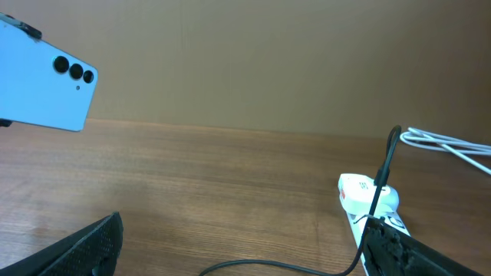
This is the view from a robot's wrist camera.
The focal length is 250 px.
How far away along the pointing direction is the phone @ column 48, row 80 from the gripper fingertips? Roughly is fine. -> Still 14 centimeters.
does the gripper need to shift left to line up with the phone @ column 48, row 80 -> Yes.
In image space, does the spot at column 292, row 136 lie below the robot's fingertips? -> No.
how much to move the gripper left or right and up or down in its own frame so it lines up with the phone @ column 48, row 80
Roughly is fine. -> Move the gripper 17 centimeters left and 3 centimeters up.
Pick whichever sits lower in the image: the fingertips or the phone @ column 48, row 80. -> In the image, the fingertips appear lower than the phone @ column 48, row 80.
